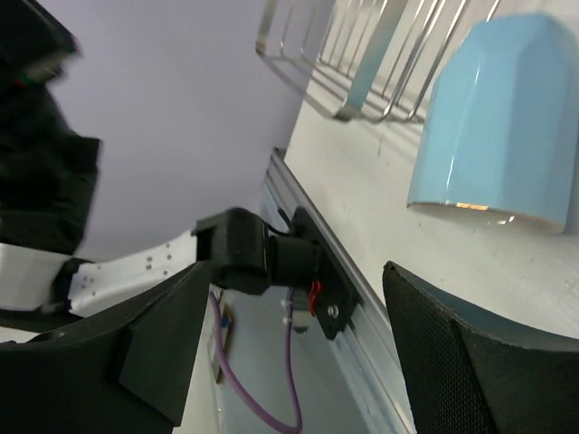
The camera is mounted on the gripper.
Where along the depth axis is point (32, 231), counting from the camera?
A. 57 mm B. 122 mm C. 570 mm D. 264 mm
D.
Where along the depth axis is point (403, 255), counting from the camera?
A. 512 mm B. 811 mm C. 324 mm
C.
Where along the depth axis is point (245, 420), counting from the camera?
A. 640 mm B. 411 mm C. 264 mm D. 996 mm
A.
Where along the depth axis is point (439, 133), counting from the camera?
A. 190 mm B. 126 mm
A.
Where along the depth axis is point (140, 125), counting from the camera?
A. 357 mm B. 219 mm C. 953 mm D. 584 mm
D.
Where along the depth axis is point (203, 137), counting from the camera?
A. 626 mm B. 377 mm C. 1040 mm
A.
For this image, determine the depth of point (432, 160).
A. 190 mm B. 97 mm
A.
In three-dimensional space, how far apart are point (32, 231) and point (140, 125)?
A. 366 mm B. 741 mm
A.
